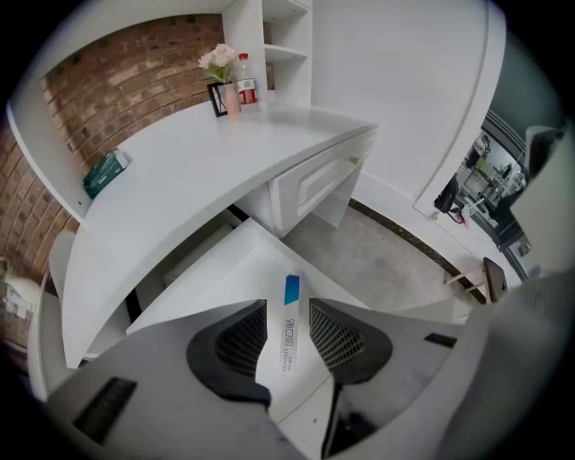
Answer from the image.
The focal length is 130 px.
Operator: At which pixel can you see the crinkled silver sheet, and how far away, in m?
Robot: crinkled silver sheet not visible
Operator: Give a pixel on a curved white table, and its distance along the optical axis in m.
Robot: x=206, y=161, 0.17 meters
